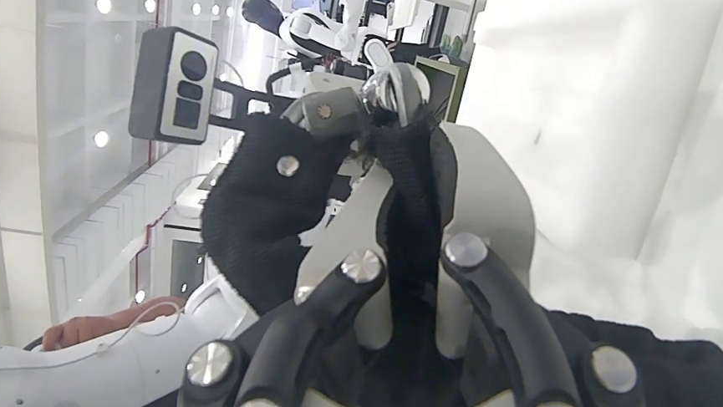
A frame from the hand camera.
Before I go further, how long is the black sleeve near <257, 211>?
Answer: 4.9cm.
